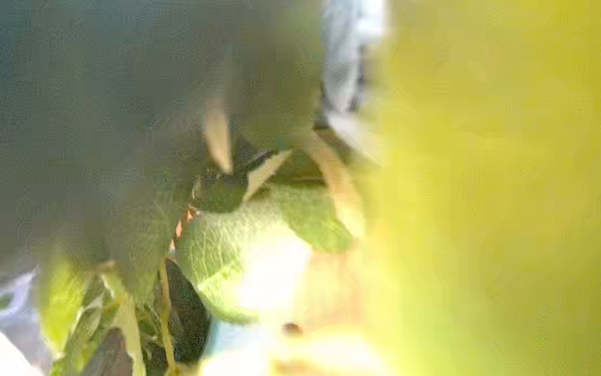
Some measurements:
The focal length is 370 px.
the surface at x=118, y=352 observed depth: 7.9 cm.
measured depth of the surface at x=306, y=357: 9.2 cm.
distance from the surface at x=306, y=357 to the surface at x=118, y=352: 4.3 cm.
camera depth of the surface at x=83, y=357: 10.9 cm.
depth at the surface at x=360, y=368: 8.9 cm.
